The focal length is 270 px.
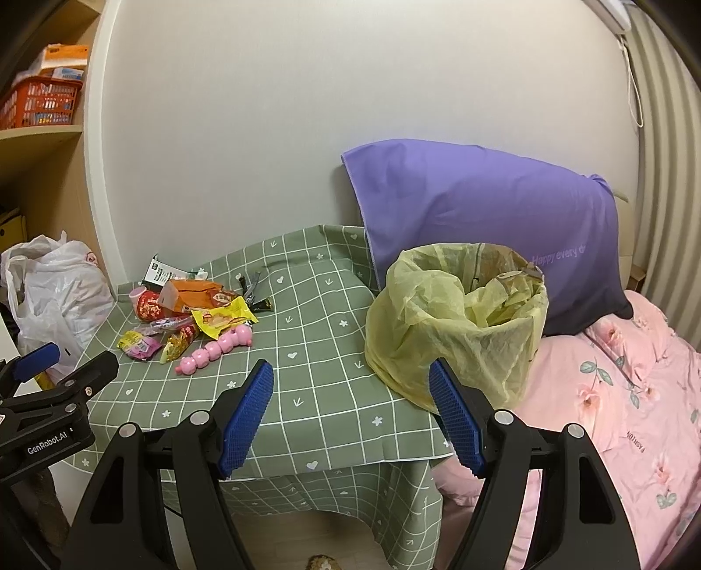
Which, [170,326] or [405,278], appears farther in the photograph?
[170,326]

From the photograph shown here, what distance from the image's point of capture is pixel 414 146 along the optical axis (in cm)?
51.8

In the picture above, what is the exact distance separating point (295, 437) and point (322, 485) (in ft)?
0.671

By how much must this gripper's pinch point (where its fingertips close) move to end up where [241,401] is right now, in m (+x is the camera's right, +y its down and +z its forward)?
(-0.041, 0.002, -0.041)

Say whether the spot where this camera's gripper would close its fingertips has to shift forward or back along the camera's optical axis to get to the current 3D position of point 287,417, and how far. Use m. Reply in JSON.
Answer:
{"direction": "forward", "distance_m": 0.174}

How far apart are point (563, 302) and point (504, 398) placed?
1.908 ft

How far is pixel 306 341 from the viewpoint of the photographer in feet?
1.429

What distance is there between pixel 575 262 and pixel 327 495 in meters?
0.894

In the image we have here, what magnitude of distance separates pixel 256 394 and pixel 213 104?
597 millimetres

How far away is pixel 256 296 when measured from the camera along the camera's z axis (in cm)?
54.5

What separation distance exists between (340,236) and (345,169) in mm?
154

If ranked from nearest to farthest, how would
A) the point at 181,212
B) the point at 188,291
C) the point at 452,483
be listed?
the point at 452,483, the point at 188,291, the point at 181,212

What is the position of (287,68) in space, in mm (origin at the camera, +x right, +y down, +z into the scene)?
(-134, -478, 414)

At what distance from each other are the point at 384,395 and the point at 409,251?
214 mm

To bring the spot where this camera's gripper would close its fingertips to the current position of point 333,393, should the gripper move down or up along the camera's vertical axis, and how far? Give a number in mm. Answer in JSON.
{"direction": "down", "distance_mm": 92}

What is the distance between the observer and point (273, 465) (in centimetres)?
29.5

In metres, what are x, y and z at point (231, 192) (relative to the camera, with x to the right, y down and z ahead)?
(-0.259, -0.221, 0.521)

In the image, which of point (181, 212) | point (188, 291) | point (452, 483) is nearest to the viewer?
point (452, 483)

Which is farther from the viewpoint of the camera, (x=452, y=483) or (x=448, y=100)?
(x=448, y=100)

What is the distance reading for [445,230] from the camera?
20.09 inches

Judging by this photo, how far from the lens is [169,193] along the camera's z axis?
1.567 feet

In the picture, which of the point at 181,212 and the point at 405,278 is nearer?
the point at 405,278

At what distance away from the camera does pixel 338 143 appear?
0.525 meters

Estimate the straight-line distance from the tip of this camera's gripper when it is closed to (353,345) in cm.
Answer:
29.3

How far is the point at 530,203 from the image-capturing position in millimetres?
546

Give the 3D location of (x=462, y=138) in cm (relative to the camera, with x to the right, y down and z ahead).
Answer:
(28.5, -40.0, 57.1)

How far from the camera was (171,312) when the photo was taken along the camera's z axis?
424mm
